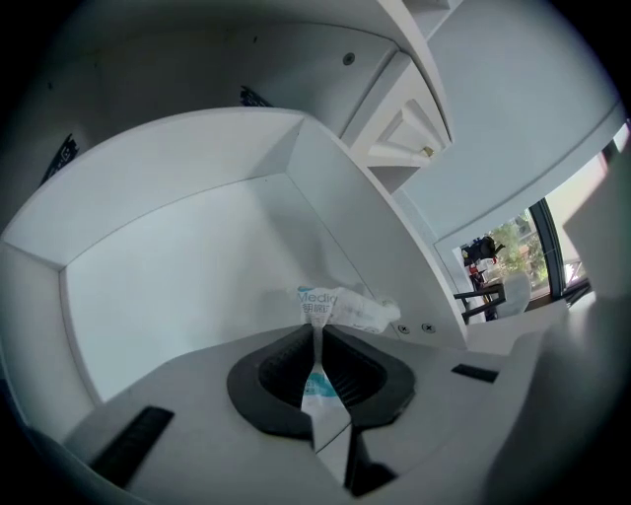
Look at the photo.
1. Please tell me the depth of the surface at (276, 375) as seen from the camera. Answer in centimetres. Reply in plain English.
I'd say 6.7cm.
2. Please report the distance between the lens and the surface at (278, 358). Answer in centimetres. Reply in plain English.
The surface at (278, 358) sits about 6.8cm away.
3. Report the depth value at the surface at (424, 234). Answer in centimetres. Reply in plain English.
That's 89.4cm.
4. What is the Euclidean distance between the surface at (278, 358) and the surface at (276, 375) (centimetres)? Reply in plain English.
Best guess: 1.2cm.
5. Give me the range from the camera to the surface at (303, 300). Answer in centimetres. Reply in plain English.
11.1cm, roughly.
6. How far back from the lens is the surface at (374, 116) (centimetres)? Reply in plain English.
I'd estimate 11.9cm.
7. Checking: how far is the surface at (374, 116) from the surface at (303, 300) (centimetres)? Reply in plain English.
Close to 19.2cm.
